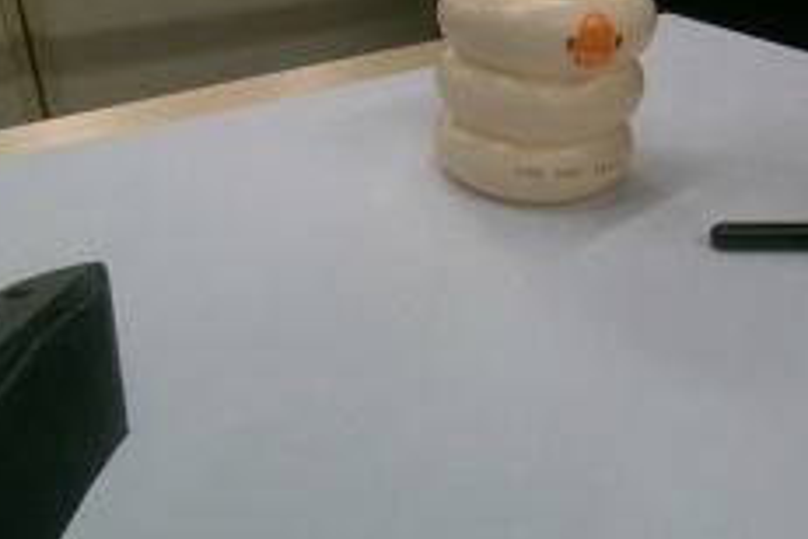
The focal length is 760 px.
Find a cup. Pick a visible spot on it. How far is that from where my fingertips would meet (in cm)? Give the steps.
Where the fingertips would meet: pixel (470, 289), depth ≈ 11.4 cm
Cup: pixel (533, 78), depth ≈ 34.0 cm
Ahead = object depth - fingertip depth = 34.0 - 11.4 = 22.6 cm
Right of the fingertips ≈ 4.7 cm
Down from the fingertips ≈ -7.9 cm
Straight-line distance = sqrt(ahead^2 + right^2 + down^2) = sqrt(22.6^2 + 4.7^2 + (-7.9)^2) = 24.4 cm
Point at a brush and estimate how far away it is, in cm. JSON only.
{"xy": [795, 232], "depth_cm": 34.2}
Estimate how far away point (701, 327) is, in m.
0.29
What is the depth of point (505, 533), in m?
0.21
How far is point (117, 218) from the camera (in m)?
0.35
